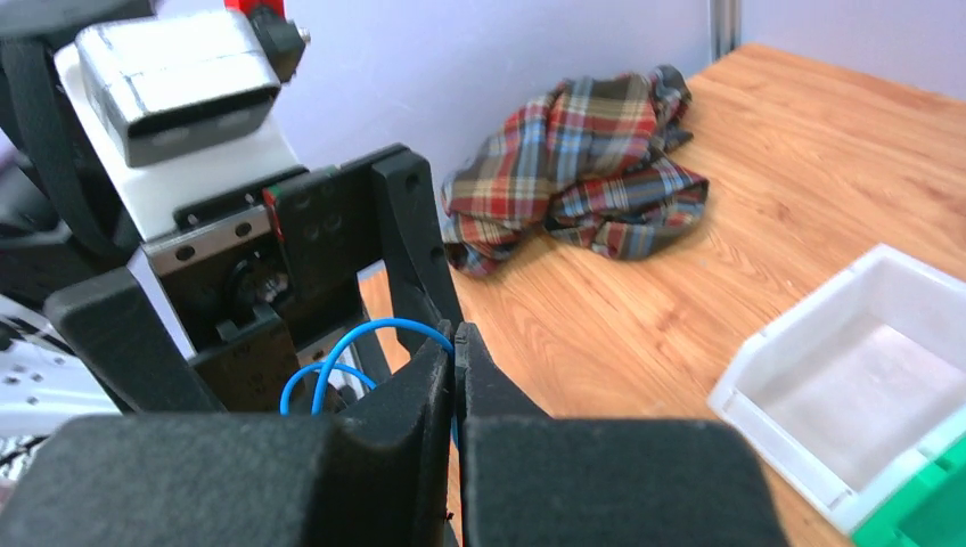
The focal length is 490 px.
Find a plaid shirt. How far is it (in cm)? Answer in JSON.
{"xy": [572, 173], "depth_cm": 55.5}
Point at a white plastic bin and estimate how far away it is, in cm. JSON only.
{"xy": [840, 392], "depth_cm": 39.6}
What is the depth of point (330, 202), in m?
0.185
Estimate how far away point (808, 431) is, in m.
0.387
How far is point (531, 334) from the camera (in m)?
0.545
